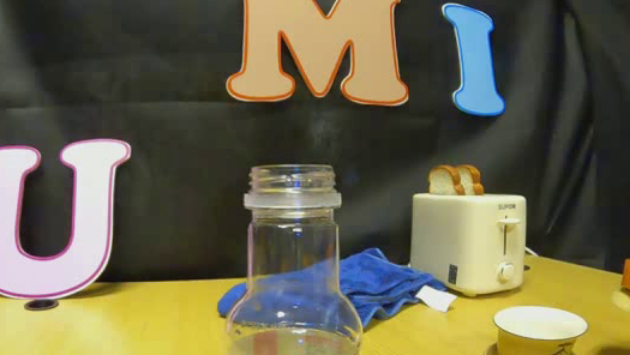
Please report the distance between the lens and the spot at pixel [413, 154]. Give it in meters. About 0.809 m
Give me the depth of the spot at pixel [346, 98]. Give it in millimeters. About 740 mm
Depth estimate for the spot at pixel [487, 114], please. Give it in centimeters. About 84.8 cm
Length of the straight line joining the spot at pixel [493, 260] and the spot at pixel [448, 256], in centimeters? About 9.6 cm
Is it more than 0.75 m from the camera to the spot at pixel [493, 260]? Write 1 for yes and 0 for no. 0
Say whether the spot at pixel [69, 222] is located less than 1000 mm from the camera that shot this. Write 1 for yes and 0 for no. 1
